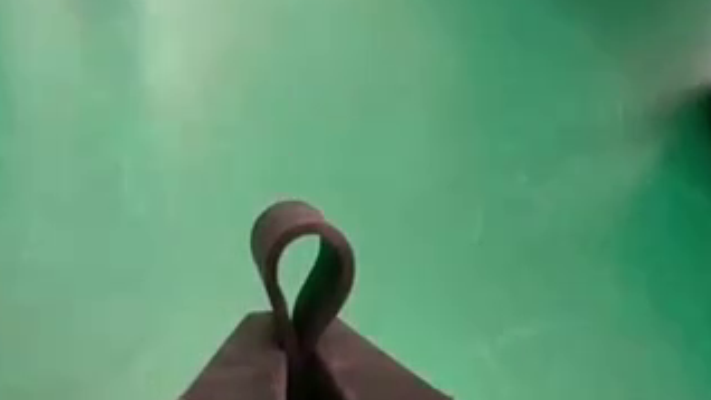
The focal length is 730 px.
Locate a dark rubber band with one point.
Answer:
(305, 271)

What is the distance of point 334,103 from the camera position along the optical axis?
0.971 feet

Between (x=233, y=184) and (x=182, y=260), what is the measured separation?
0.037 metres

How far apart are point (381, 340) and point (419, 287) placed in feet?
0.085

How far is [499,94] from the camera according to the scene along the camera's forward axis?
323 mm

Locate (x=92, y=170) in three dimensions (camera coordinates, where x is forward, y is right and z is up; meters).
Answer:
(0.247, -0.093, 0.011)

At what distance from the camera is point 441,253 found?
0.267 m

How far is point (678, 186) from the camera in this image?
31.7 cm

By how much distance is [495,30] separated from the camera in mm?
347

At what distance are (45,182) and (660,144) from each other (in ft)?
0.815

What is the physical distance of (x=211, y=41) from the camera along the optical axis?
29.9 cm

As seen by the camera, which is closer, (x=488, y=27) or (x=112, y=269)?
(x=112, y=269)

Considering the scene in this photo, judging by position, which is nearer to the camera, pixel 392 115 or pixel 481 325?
pixel 481 325

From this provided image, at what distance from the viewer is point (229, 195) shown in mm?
257

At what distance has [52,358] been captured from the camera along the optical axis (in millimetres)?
205

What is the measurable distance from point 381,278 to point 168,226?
0.246 feet

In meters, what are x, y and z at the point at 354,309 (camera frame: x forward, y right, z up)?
(0.244, -0.001, -0.036)

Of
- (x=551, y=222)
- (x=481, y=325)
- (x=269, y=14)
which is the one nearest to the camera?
(x=481, y=325)
